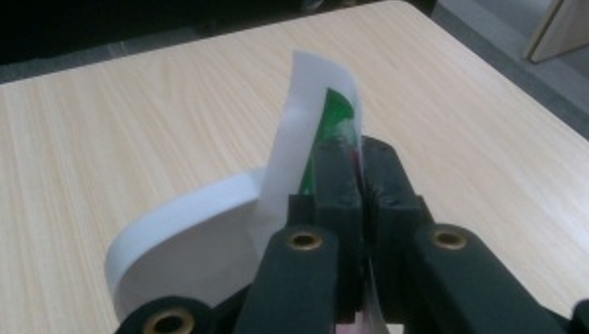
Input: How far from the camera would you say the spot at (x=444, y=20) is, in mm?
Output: 1819 millimetres
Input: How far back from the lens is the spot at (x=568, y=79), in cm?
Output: 161.7 centimetres
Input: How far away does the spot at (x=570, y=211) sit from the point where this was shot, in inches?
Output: 14.2 inches
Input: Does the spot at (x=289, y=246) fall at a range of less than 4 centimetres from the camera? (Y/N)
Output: N
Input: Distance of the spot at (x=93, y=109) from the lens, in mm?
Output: 387 millimetres
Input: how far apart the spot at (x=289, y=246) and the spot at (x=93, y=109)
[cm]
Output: 37.1 centimetres
